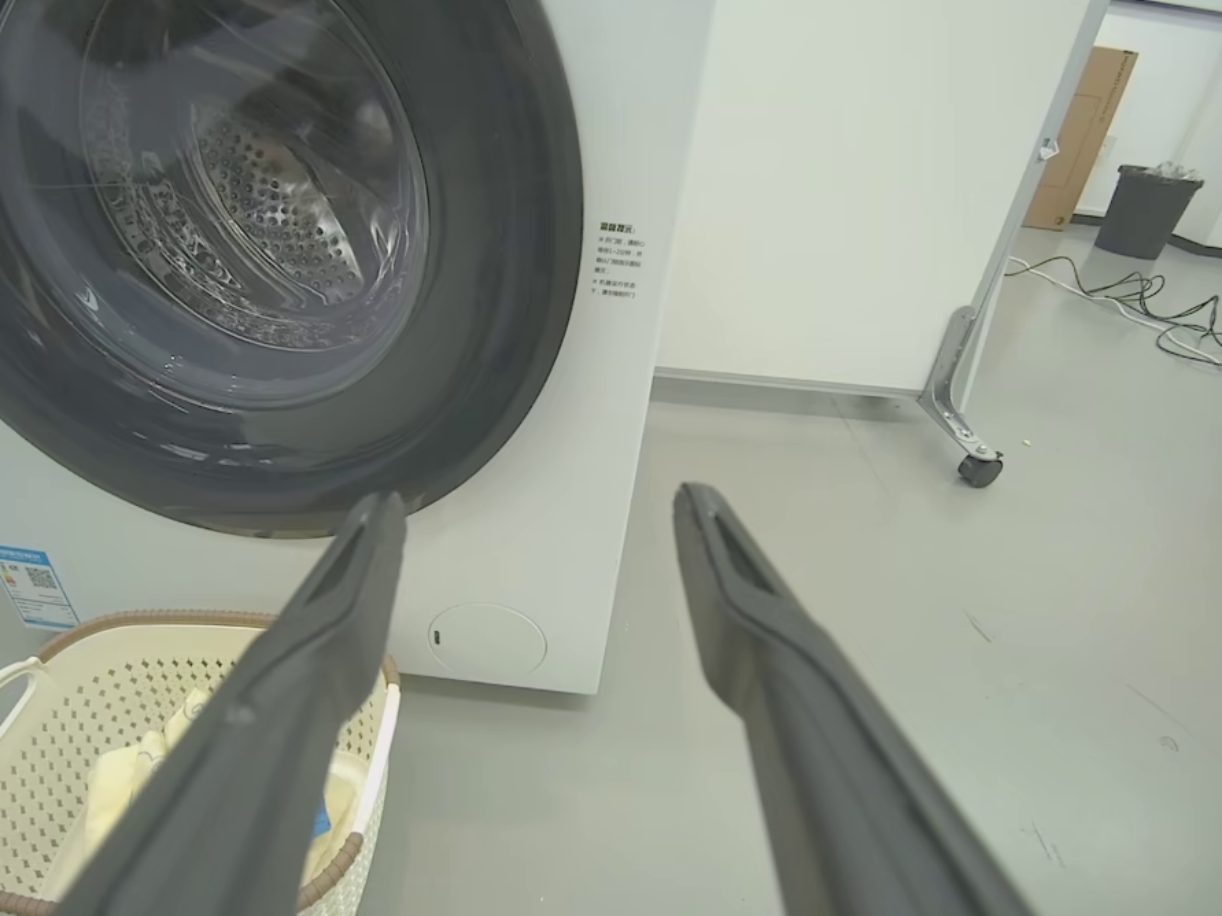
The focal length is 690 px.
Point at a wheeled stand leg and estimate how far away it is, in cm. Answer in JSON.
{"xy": [944, 412], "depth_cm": 113.6}
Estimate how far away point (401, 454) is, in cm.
47.2
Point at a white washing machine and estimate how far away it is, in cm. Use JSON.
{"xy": [612, 381], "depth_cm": 47.3}
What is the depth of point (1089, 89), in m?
2.54
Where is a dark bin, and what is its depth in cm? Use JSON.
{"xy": [1145, 209], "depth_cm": 238.7}
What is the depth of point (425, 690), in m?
0.68
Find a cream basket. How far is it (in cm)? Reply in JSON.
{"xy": [76, 710], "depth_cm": 53.7}
